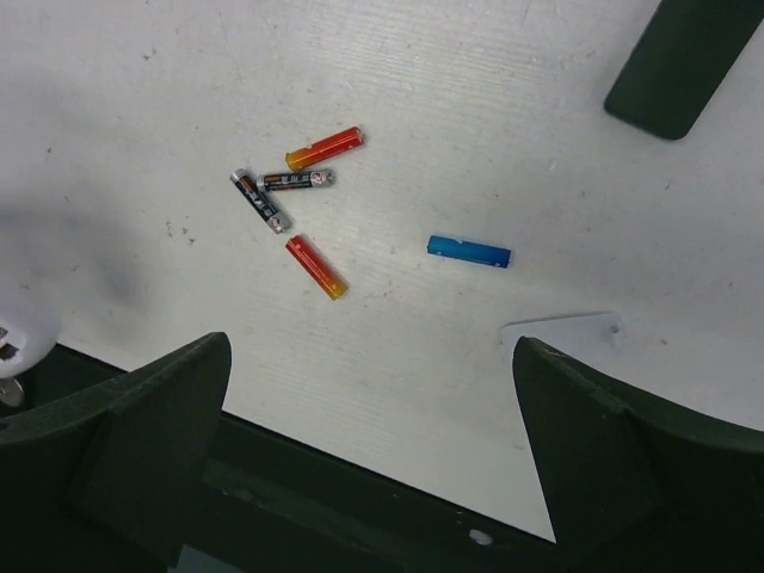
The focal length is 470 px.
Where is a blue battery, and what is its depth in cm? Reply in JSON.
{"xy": [490, 256], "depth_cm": 24.5}
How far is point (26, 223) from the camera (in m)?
0.326
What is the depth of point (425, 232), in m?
0.258
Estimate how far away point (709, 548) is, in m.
0.064
